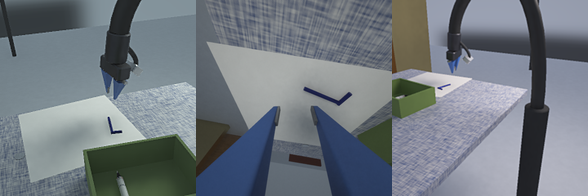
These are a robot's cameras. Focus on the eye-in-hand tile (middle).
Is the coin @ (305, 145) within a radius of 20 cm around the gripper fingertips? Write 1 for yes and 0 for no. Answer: 0
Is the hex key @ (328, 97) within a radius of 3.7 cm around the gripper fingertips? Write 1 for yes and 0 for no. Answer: 0
